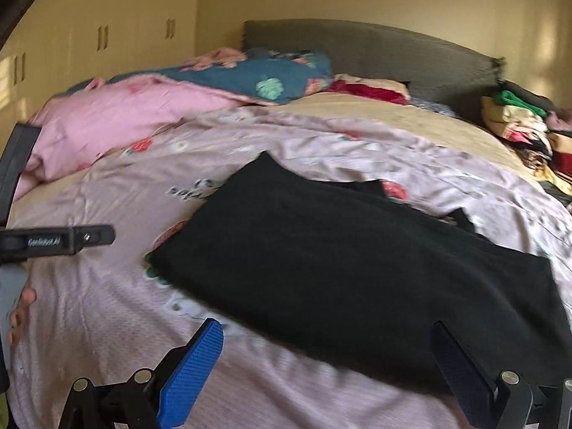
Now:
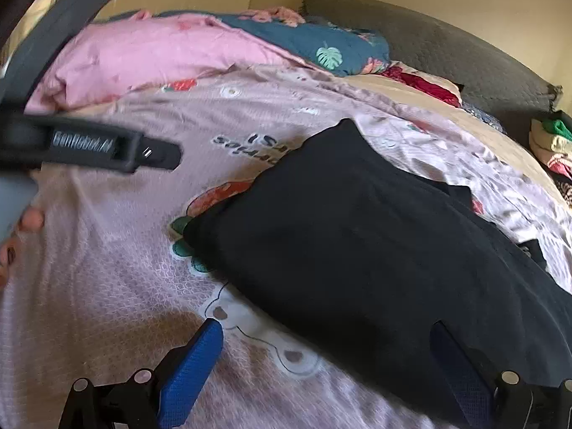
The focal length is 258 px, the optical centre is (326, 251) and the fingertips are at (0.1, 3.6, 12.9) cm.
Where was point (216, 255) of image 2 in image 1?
[172, 272]
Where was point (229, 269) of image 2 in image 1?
[181, 279]
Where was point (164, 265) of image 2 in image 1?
[140, 284]
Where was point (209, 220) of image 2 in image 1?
[163, 248]
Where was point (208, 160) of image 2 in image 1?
[166, 208]
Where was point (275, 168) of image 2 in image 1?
[204, 205]
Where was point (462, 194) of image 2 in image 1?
[373, 187]
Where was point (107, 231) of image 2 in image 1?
[101, 269]
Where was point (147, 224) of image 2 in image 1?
[127, 260]
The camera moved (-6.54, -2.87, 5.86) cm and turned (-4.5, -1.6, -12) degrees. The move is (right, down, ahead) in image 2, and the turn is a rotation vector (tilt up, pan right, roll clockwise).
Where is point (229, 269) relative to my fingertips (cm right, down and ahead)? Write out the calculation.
In image 1: (181, 279)
Lens distortion: too large to triangulate
Depth: about 13.5 cm
Right of the camera: about -5.4 cm
Down from the camera: about 1.0 cm
From the fingertips = (right, down, depth) - fingertips = (-5.4, 1.0, 13.5) - (0.1, 3.6, 12.9) = (-5.5, -2.6, 0.6) cm
Between the fingers? no
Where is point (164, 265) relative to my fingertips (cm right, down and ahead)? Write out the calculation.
In image 1: (140, 284)
Lens distortion: too large to triangulate
Depth: about 13.6 cm
Right of the camera: about -10.0 cm
Down from the camera: about 0.9 cm
From the fingertips = (right, down, depth) - fingertips = (-10.0, 0.9, 13.6) - (0.1, 3.6, 12.9) = (-10.1, -2.7, 0.7) cm
Between the fingers? no
